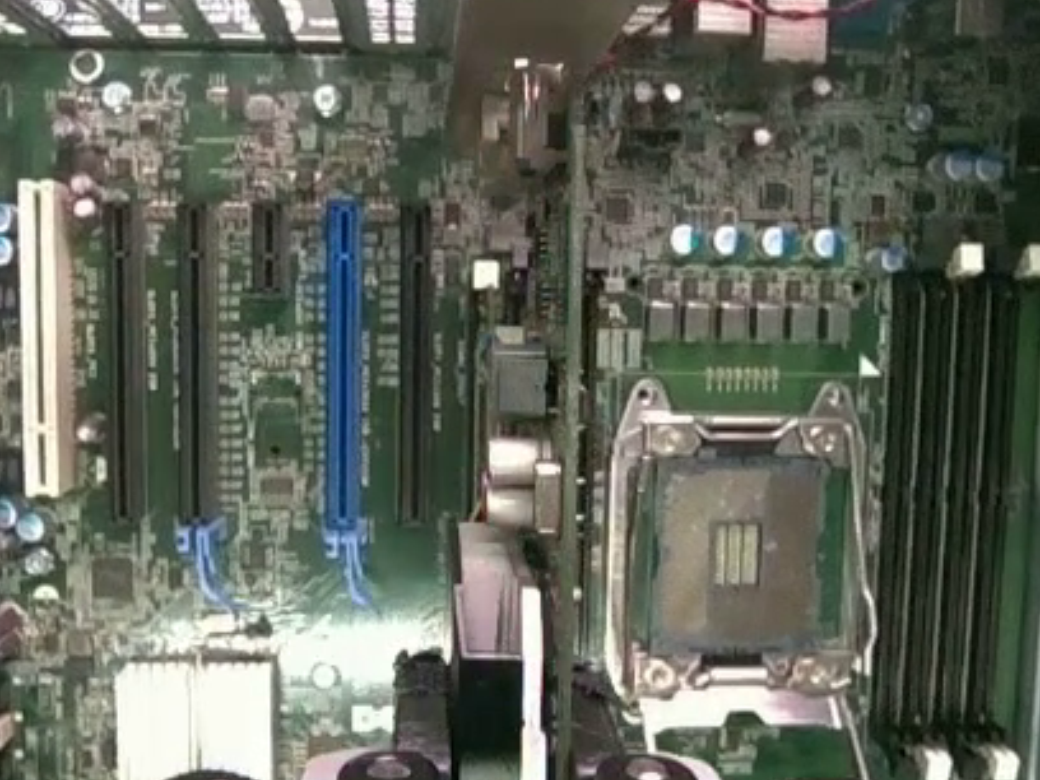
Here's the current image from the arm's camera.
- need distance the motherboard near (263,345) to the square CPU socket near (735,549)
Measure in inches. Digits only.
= 5.9
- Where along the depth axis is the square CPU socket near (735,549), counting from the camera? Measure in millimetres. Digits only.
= 297
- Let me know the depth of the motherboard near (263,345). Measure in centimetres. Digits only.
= 28.6
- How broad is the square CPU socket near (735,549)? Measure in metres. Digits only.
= 0.051
